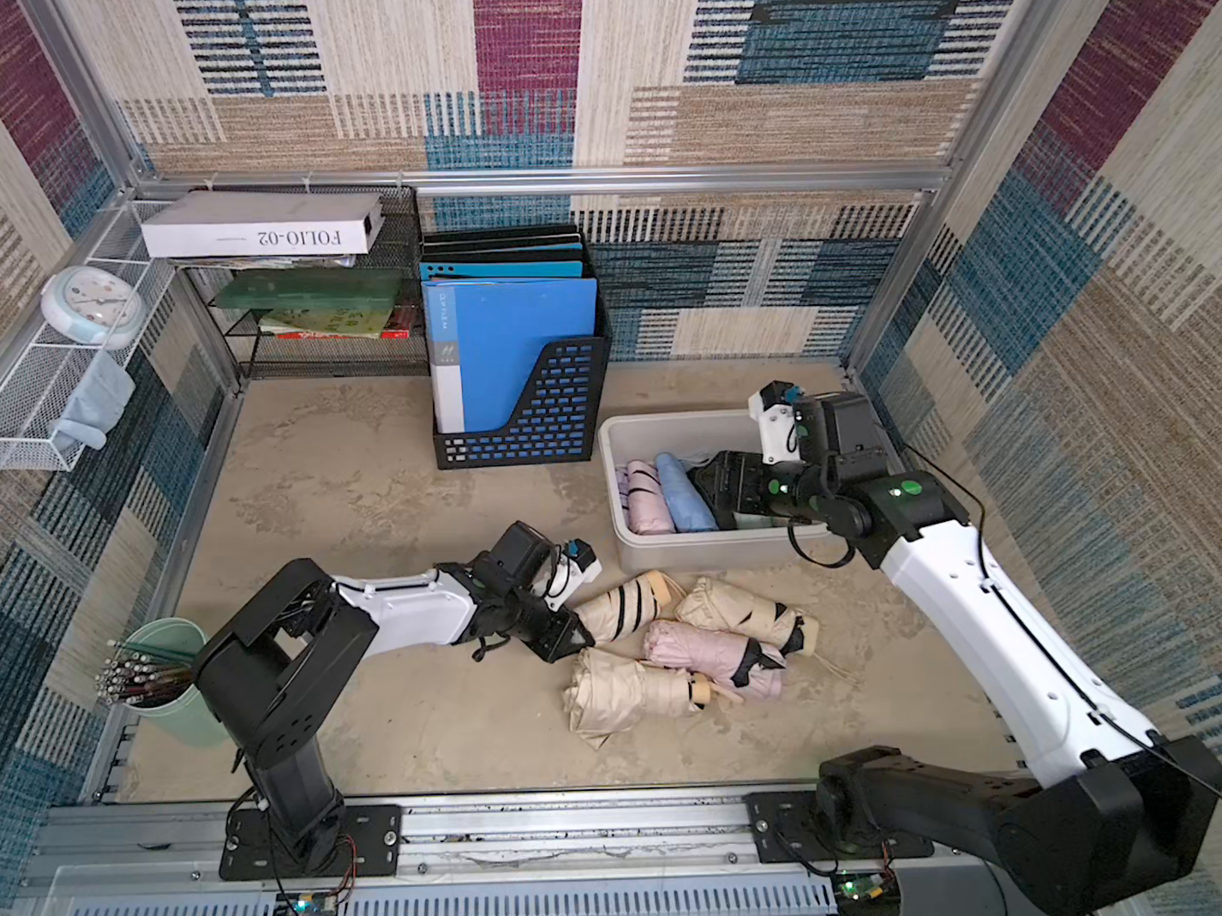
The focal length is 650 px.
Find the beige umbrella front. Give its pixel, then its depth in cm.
(605, 693), 79.6 cm
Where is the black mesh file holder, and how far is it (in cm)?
(561, 420), 100.7 cm
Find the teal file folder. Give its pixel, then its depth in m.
(436, 269), 0.941 m
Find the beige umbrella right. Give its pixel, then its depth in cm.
(709, 600), 87.5 cm
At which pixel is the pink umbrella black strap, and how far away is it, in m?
(750, 667), 0.827 m
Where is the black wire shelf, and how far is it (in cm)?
(284, 317), 102.6 cm
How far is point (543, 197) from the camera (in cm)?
101.0
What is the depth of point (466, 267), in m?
0.944
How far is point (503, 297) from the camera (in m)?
0.912
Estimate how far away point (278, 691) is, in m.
0.475
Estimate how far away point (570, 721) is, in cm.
81.8
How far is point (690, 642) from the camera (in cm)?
84.0
